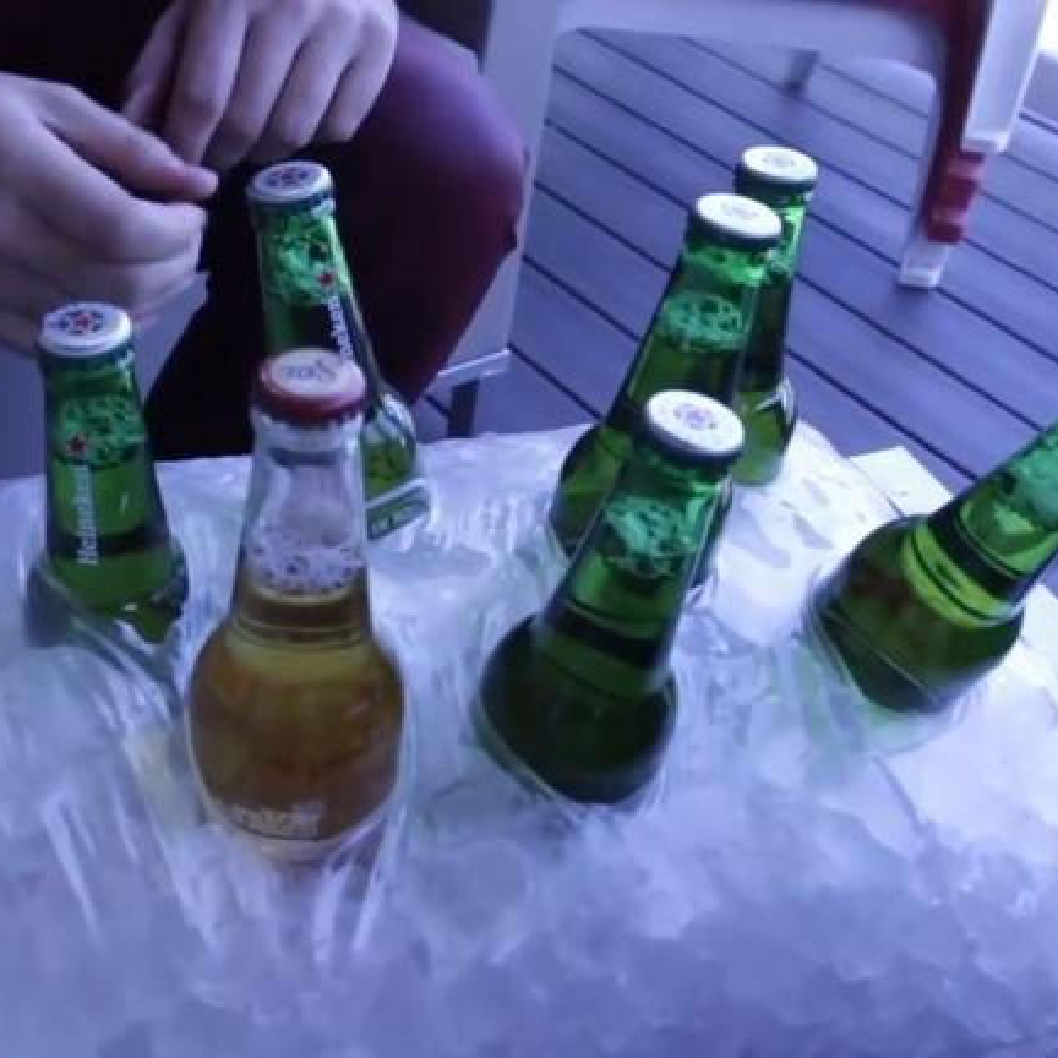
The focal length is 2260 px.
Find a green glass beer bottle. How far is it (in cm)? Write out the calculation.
Position in the image: (615, 620)
Edges: (542, 787), (704, 395)
Apparent size = sqrt((704 - 542)^2 + (787 - 395)^2) = 424 px
Real size: about 11.9 cm
Depth = focal length * real size / apparent size = 2260 * 11.9 / 424 = 63.4 cm
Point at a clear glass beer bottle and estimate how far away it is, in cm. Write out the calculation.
Position in the image: (300, 635)
Edges: (295, 860), (309, 351)
Apparent size = sqrt((309 - 295)^2 + (860 - 351)^2) = 509 px
Real size: about 13.9 cm
Depth = focal length * real size / apparent size = 2260 * 13.9 / 509 = 61.7 cm
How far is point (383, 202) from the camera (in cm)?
87.0
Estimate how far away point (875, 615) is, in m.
0.682
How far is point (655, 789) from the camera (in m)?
0.654
